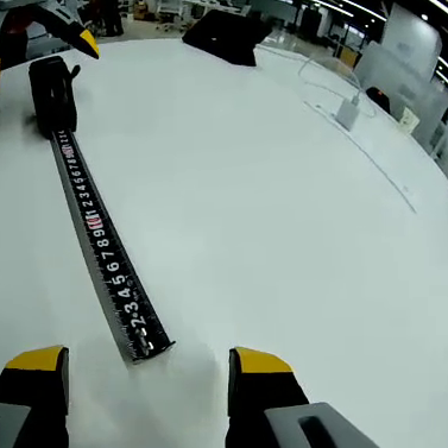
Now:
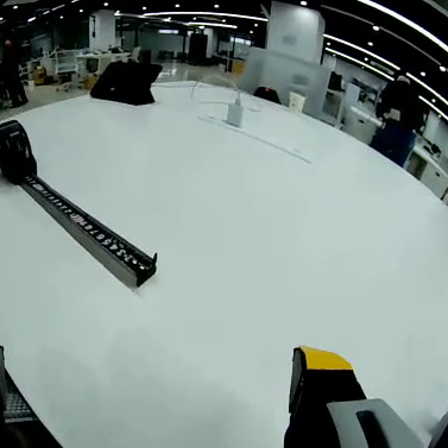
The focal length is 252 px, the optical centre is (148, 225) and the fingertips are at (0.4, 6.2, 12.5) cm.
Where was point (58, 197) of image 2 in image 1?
[85, 170]
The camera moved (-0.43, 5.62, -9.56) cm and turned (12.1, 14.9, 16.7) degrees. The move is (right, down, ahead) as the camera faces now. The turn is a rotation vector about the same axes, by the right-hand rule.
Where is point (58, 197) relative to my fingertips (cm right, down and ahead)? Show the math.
In image 1: (85, 170)
Lens distortion: small
Corrected for the turn = (85, 170) rotated by (-12.1, -14.9, -16.7) degrees = (4, 253)
Parallax in y = 253 - 197 = 56 px
Pixels from centre = 253 - 225 = 28 px
Depth = (focal length · move down - pixels from centre · move ahead) / parallax = (252 · 5.62 - 28 · (-9.56)) / 56 = (1416.24 - (-267.68)) / 56 = 1683.92 / 56 = 30.1 cm
Right of the camera ≈ -11.3 cm
Down from the camera ≈ -3.5 cm
From the fingertips = (right, down, depth) - fingertips = (-11.3, -3.5, 30.1) - (0.4, 6.2, 12.5) = (-11.7, -9.7, 17.6) cm
If I closed now, would that point be between the fingertips? no
